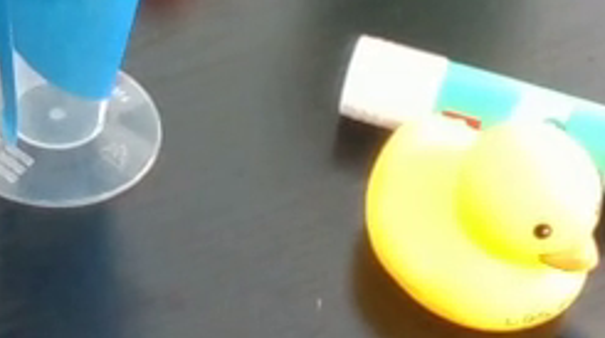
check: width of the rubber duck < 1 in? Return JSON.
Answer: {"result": false}
